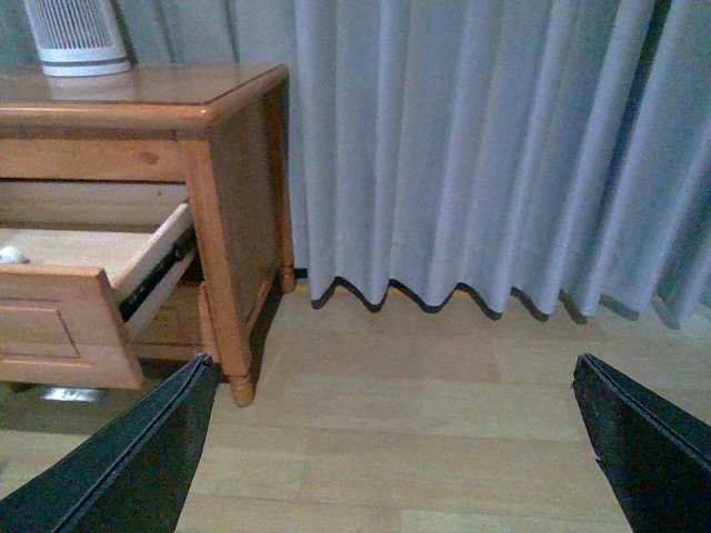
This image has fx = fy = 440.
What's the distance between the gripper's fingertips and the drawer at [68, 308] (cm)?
40.3 cm
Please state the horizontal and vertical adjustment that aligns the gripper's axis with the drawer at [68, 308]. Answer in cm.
27.1 cm to the left, 15.9 cm down
